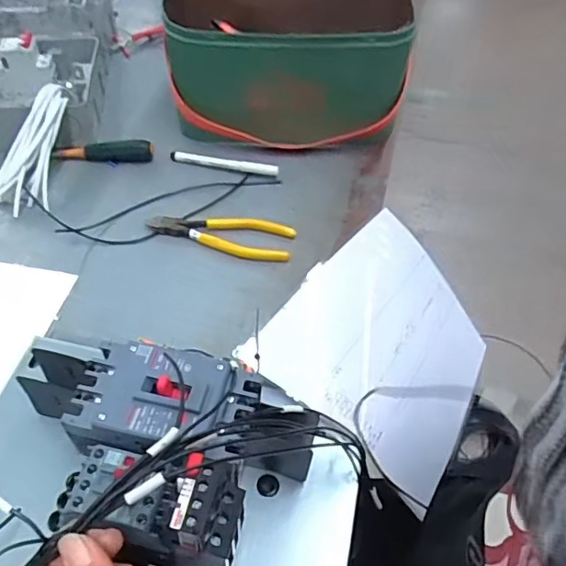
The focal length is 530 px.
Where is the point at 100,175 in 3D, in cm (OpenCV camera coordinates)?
(-22.8, -13.2, 66.8)

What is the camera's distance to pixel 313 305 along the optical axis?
1.678 ft

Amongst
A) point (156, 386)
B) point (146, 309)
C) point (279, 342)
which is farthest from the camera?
point (146, 309)

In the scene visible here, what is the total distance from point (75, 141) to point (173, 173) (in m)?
0.133

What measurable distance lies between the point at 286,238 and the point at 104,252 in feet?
0.655

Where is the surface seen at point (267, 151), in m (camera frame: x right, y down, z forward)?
(-0.021, -0.164, 0.701)

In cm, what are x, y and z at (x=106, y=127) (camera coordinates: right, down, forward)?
(-24.0, -20.8, 73.2)

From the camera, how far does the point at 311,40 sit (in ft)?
2.061

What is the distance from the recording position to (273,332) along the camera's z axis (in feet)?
1.586

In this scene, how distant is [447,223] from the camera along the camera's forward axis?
1.690 meters

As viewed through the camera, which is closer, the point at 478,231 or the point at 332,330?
the point at 332,330

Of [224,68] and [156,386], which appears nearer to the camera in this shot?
[156,386]

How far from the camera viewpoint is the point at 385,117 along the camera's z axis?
72.0cm

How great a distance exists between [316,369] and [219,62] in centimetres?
39.9

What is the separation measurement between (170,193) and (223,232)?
0.108 metres

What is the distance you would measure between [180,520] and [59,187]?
1.636ft

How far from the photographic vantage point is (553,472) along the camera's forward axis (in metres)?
0.115

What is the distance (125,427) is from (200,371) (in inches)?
2.67

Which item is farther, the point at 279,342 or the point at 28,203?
the point at 28,203

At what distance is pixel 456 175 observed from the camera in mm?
1755

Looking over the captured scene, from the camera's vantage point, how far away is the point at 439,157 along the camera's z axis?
5.830ft

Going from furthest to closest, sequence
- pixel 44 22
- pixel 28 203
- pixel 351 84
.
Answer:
1. pixel 44 22
2. pixel 351 84
3. pixel 28 203

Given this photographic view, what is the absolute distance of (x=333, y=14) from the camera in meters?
0.833
